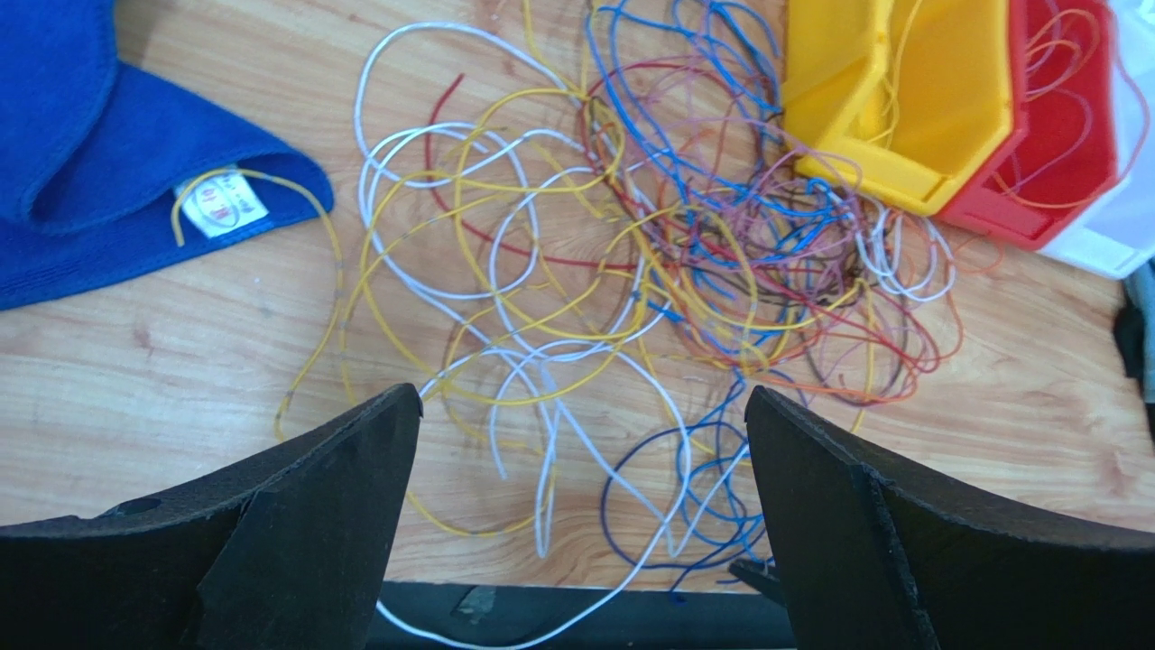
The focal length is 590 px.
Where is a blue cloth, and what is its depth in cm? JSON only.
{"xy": [110, 134], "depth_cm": 22.1}
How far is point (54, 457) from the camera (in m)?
0.216
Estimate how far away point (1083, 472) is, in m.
0.499
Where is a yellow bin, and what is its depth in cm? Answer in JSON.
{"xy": [920, 152], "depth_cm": 39.2}
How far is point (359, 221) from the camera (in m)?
0.267
